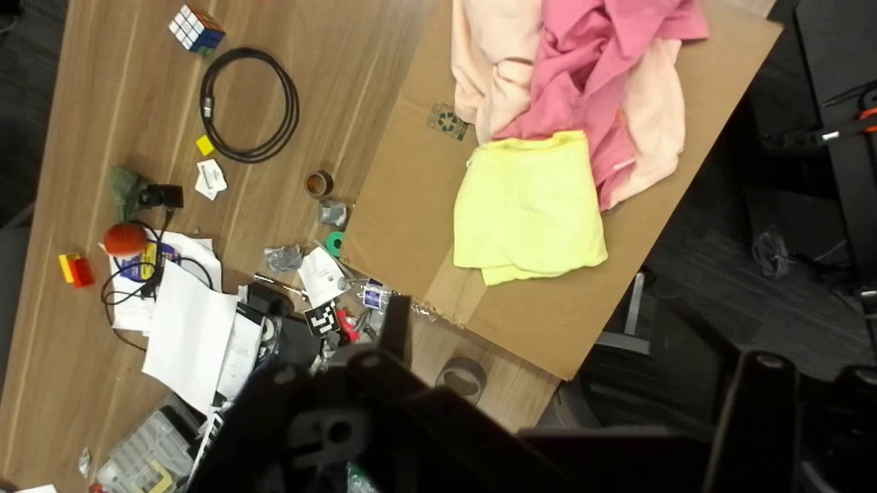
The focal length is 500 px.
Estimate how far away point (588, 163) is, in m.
0.53
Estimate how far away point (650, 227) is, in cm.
58.3
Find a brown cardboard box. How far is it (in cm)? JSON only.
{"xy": [543, 315], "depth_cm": 63.6}
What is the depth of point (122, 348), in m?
1.20
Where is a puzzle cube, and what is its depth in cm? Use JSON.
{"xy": [196, 29], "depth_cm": 91.8}
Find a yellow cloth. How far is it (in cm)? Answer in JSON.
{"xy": [528, 223], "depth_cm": 57.3}
